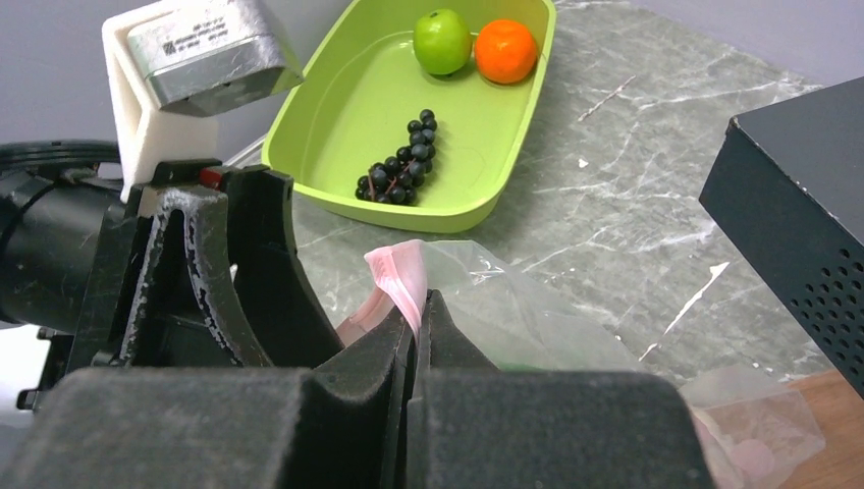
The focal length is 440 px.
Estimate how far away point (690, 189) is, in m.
0.47
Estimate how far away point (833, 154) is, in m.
0.14
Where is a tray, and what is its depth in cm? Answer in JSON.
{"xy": [336, 102], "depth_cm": 58.5}
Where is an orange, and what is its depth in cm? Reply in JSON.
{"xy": [506, 51], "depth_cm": 54.5}
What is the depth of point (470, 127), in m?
0.55
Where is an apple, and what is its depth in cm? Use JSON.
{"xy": [442, 41], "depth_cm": 55.2}
